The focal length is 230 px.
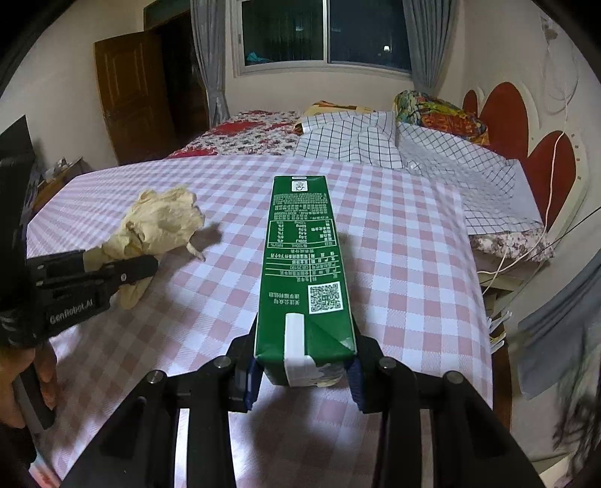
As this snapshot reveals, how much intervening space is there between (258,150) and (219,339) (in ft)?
3.418

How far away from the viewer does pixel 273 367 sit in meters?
0.080

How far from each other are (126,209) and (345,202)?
318mm

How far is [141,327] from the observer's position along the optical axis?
146 mm

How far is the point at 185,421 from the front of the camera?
98 millimetres

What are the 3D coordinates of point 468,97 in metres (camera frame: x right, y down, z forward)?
(1.276, -1.236, 1.077)

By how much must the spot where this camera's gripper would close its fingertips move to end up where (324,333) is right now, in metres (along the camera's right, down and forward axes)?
(0.007, -0.009, -0.047)

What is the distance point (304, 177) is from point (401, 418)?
14.8cm

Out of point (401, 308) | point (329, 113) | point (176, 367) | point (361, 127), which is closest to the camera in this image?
point (176, 367)

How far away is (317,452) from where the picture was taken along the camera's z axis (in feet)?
0.305

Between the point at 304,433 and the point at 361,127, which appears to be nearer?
the point at 304,433

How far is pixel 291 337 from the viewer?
0.266 ft

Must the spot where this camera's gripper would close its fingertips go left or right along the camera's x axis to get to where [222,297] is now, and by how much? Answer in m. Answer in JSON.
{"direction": "left", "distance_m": 0.062}

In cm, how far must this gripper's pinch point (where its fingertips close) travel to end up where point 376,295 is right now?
6.5

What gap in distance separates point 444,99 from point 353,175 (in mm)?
2052

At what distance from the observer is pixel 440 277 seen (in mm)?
173

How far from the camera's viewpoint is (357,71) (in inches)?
57.98

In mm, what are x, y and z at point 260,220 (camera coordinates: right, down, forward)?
(-42, -38, 228)

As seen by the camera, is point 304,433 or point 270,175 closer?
point 304,433

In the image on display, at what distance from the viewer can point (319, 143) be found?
36.12 inches

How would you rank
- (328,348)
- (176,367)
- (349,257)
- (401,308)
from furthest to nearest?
1. (349,257)
2. (401,308)
3. (176,367)
4. (328,348)

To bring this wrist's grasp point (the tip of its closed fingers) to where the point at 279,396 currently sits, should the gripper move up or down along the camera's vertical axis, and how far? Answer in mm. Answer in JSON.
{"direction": "down", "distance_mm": 44}

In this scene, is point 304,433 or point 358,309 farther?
point 358,309

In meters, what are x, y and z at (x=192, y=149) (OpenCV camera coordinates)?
(-0.640, -0.633, 1.119)

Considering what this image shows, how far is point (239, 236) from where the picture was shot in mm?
213

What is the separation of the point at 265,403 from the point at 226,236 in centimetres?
15.5

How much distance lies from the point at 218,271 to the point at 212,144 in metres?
1.257
